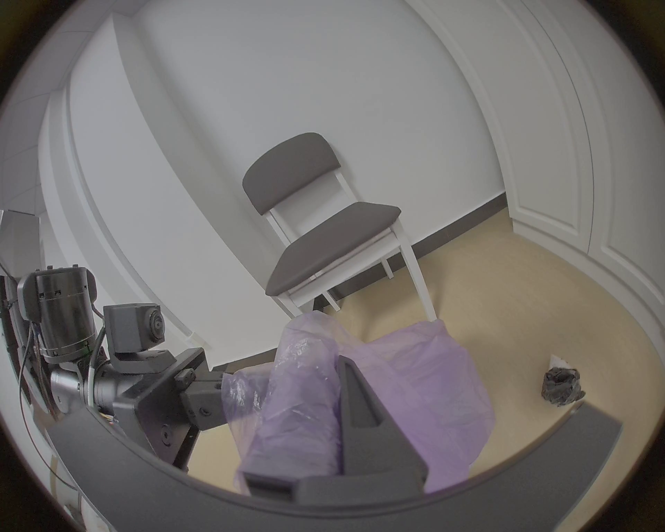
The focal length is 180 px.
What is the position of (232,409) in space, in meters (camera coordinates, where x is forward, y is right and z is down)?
(0.076, -0.056, 0.080)

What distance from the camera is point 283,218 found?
0.806m

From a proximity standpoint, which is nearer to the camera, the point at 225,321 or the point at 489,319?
the point at 489,319

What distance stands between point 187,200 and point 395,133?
2.780 feet

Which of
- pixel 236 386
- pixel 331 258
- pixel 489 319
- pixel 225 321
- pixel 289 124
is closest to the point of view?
pixel 236 386

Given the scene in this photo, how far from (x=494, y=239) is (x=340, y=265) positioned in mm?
790

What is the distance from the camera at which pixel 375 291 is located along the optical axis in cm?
90.0

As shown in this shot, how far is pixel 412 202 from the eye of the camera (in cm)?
77.3

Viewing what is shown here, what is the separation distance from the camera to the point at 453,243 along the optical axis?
0.826 meters

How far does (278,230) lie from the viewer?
2.398 ft

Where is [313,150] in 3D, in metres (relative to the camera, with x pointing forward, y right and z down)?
(0.619, -0.070, -0.455)

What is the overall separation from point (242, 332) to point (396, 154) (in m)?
1.065

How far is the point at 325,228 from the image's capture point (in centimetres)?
60.8

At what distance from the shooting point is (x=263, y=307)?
0.691 m

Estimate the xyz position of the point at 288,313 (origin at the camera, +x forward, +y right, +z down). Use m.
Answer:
(0.724, -0.181, 0.191)

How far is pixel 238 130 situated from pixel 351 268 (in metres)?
0.774

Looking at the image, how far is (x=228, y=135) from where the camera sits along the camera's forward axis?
615mm

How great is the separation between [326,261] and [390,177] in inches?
22.41

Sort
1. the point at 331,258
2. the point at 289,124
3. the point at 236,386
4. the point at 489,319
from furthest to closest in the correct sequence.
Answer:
the point at 289,124
the point at 489,319
the point at 331,258
the point at 236,386

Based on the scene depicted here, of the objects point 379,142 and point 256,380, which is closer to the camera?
point 256,380

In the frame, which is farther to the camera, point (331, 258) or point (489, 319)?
point (489, 319)

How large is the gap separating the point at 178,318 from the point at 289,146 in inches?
39.42

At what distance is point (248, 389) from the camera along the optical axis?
0.273 ft
